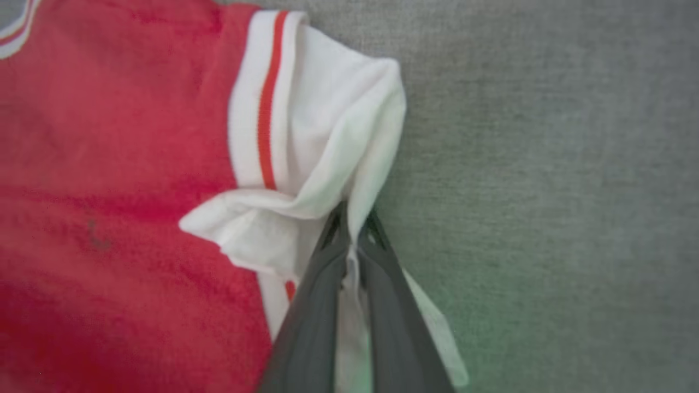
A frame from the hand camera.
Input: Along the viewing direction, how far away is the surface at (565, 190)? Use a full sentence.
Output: The surface at (565, 190) lies at roughly 8.6 cm from the camera.
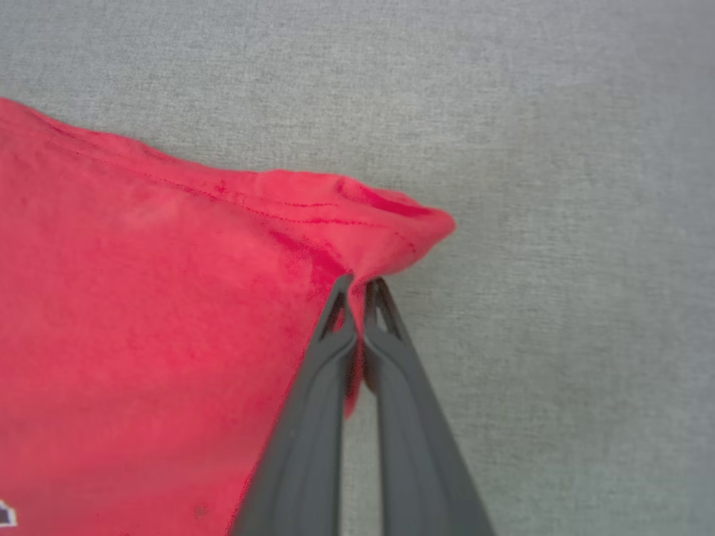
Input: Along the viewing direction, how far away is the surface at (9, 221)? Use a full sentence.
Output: The surface at (9, 221) lies at roughly 17.1 cm from the camera.
